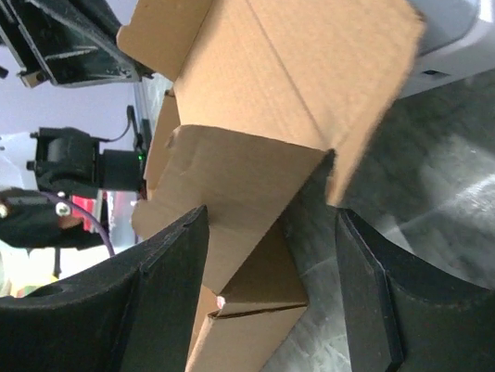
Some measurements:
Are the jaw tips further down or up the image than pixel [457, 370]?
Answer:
The jaw tips are further up in the image.
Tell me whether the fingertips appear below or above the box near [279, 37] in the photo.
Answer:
The fingertips appear below the box near [279, 37] in the photo.
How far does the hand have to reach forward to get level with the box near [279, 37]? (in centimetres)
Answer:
That'd be 7 cm.
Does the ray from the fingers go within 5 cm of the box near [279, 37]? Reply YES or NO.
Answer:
YES
